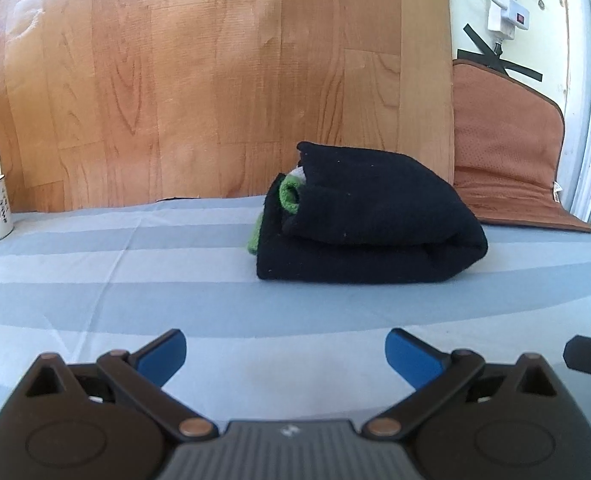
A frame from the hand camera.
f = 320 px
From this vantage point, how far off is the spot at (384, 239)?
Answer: ~22.3 cm.
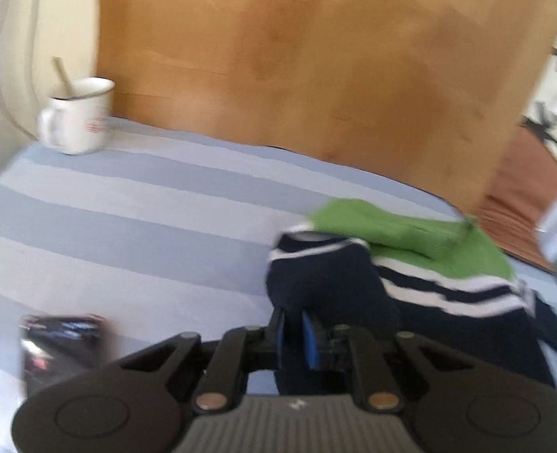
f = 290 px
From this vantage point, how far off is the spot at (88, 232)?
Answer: ~22.9 cm.
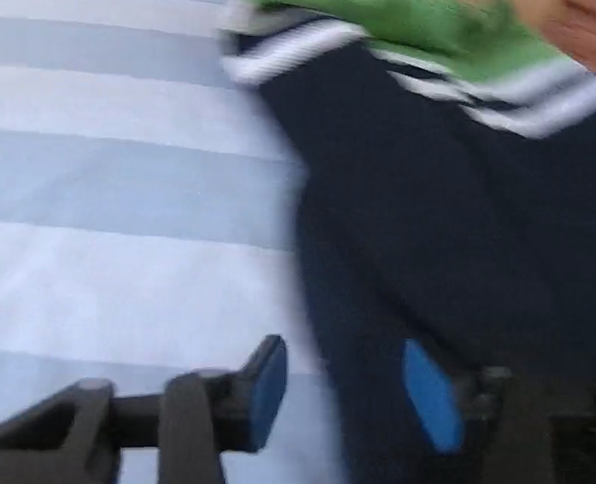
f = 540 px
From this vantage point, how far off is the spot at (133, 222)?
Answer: ~22.4 cm.
